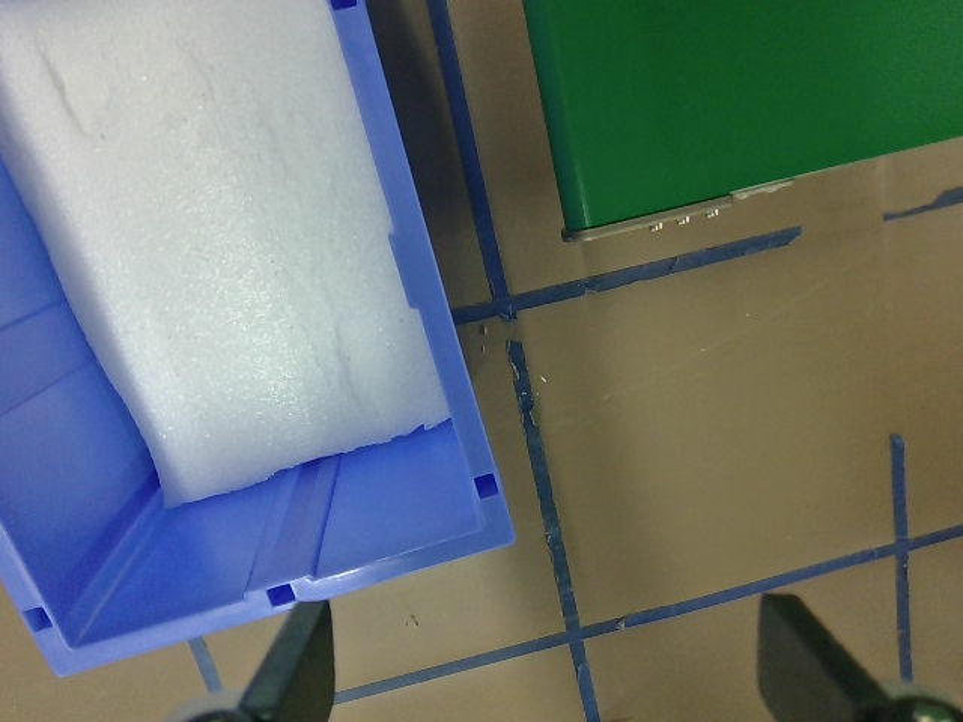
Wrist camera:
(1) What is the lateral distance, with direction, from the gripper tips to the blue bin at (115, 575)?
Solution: Left 19 centimetres.
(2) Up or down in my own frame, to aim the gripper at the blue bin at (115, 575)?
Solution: Down.
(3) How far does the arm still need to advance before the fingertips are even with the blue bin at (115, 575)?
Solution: 16 centimetres.
